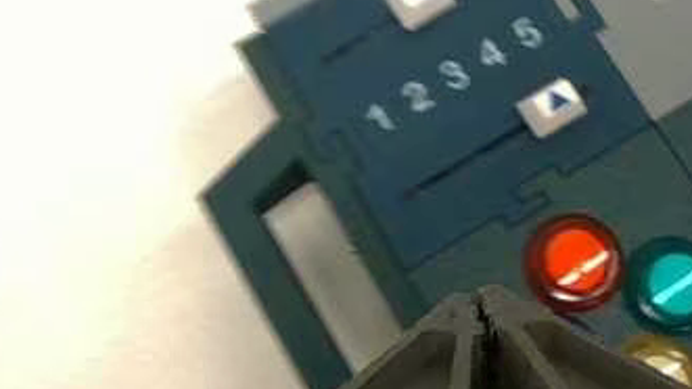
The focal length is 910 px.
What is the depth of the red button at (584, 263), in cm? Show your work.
Physical span: about 3.2 cm
Edge pixels: (525, 263), (624, 263)
Span in pixels = 624 - 525 = 99 px
Distance = focal length * physical span / span in pixels = 910 * 3.2 / 99 = 29.4 cm
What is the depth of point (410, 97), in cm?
31.3
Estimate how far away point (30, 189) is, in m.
0.39
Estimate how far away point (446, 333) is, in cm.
11.8
